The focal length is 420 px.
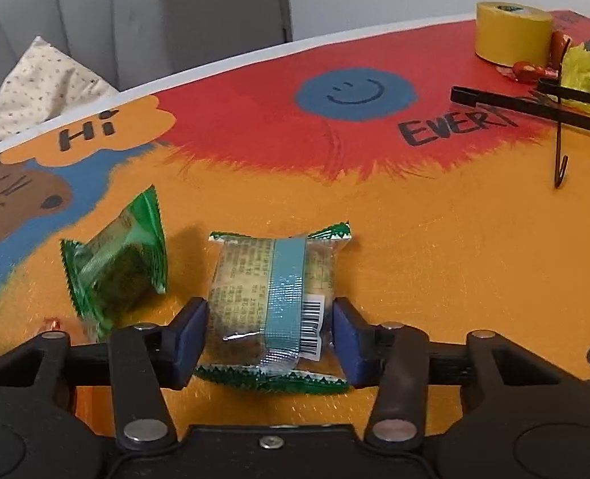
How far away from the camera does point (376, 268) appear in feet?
0.633

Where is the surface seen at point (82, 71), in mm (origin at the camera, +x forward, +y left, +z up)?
(734, 428, 336)

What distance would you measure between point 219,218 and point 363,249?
0.078 metres

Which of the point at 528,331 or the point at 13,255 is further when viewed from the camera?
the point at 13,255

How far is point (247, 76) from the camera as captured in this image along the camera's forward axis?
1.169ft

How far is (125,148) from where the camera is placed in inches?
11.32

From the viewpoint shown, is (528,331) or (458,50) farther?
(458,50)

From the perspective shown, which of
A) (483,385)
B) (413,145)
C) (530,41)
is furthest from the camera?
(530,41)

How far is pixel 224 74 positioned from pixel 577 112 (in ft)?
1.028

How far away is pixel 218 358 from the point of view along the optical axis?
0.442 ft

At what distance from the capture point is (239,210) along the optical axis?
228 mm

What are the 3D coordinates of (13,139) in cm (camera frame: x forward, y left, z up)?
(32.9, 26.4, 9.0)

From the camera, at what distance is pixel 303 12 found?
1615 millimetres

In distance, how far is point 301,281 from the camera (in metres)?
0.140

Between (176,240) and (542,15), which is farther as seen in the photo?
(542,15)

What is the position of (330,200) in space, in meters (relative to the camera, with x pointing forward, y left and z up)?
(0.228, -0.019, 0.021)

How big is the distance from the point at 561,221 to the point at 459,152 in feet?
0.262

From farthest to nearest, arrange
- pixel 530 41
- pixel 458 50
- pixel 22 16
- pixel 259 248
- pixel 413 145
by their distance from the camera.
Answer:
1. pixel 22 16
2. pixel 458 50
3. pixel 530 41
4. pixel 413 145
5. pixel 259 248

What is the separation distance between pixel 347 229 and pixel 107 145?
0.206 m

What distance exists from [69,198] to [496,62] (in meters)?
0.377

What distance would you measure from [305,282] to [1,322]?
0.534ft

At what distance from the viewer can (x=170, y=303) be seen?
0.186 meters

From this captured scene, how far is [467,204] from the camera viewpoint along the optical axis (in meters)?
0.217
